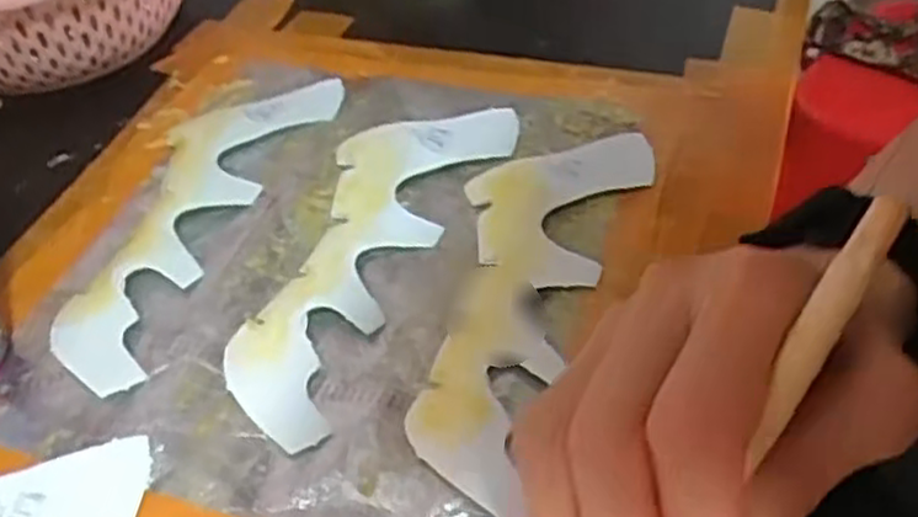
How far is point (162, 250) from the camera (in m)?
0.436
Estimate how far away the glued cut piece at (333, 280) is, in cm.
41.4
